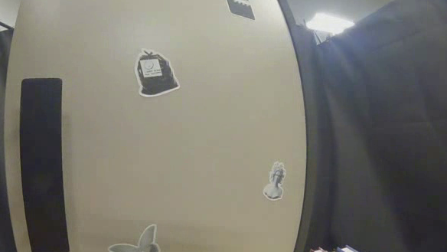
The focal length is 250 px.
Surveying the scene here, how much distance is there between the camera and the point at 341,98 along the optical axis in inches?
45.82

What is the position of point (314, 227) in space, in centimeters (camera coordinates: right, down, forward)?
(44.3, 47.7, 98.8)

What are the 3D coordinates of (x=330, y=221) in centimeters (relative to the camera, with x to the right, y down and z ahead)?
(53.1, 45.5, 100.8)

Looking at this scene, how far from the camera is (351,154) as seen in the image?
1.061 metres

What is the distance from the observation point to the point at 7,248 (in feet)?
1.907

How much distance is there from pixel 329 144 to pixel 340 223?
0.407 metres

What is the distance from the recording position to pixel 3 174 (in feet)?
2.191

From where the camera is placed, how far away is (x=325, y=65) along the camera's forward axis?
125.9cm

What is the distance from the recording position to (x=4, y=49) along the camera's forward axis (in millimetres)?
820

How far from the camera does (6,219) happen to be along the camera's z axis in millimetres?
618

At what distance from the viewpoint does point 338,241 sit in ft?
3.101

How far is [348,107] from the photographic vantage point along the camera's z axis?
3.709ft

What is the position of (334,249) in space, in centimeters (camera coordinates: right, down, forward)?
(56.4, 58.5, 94.6)
